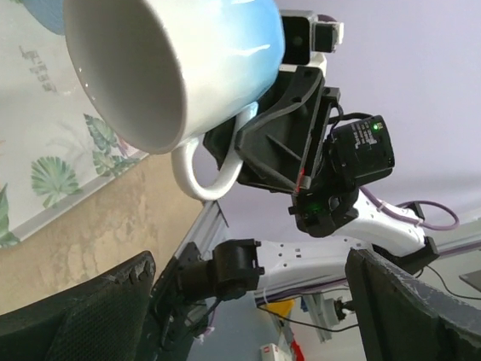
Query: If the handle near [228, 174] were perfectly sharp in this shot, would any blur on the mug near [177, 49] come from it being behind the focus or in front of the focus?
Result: in front of the focus
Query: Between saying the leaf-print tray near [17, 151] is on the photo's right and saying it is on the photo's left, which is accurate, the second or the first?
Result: the second
